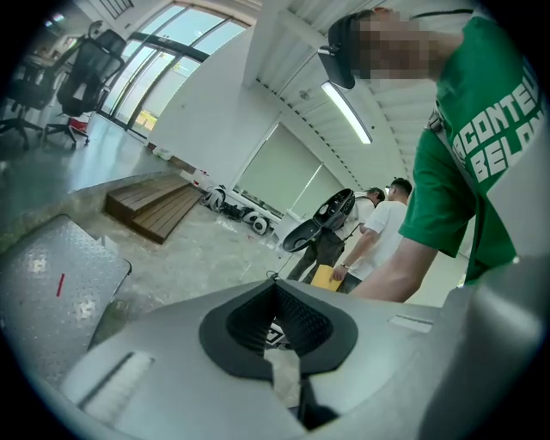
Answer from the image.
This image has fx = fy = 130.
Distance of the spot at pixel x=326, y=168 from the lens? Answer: 145 inches
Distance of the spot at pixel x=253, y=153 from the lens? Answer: 114 inches
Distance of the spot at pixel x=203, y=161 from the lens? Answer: 102 inches
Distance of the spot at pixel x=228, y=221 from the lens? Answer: 95 inches
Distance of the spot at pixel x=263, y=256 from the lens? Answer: 80 inches
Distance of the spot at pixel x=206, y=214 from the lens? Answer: 82 inches
